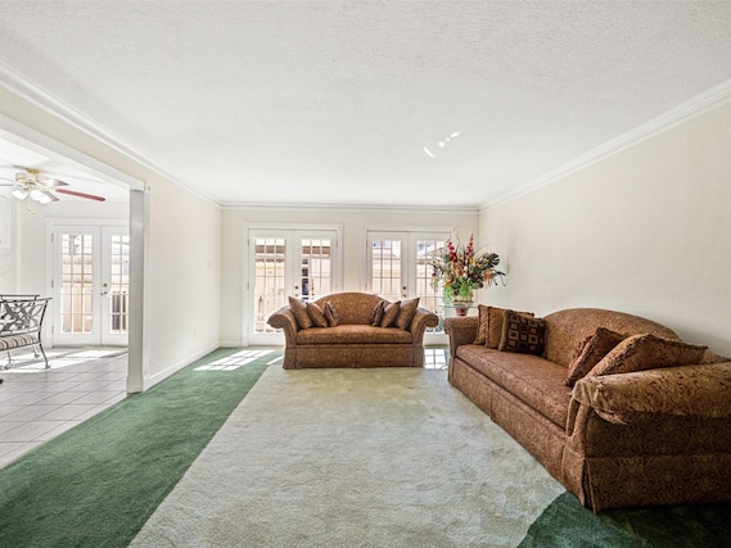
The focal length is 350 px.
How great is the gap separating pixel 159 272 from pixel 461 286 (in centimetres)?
366

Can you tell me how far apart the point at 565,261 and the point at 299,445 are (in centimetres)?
328

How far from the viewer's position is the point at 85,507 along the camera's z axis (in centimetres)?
179

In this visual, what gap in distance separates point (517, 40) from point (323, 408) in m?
3.04

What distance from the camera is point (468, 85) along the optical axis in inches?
88.8

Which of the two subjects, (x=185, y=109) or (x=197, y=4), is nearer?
(x=197, y=4)

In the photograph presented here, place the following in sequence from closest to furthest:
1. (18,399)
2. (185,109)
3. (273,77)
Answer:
(273,77), (185,109), (18,399)

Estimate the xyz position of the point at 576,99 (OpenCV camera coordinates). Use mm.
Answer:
(1447, -1204, 2445)

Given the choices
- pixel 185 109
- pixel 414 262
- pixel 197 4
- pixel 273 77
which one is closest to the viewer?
pixel 197 4

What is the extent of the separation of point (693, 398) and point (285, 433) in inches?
97.2

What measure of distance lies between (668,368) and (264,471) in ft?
7.76

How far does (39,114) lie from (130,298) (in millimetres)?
1815

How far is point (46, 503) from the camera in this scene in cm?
181

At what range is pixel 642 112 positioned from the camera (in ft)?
8.64

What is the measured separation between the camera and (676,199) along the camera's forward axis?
2.65 m

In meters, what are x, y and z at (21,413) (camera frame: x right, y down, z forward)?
(-3.03, 1.23, 2.98)

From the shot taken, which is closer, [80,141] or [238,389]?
[80,141]

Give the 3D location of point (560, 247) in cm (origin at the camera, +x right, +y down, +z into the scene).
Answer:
(217, -30, 395)

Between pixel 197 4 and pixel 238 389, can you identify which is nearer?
pixel 197 4

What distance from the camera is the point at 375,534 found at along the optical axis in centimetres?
165

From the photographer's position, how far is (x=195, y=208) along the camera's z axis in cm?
485

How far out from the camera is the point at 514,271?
4969 mm

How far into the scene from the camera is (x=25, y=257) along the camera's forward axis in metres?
5.56
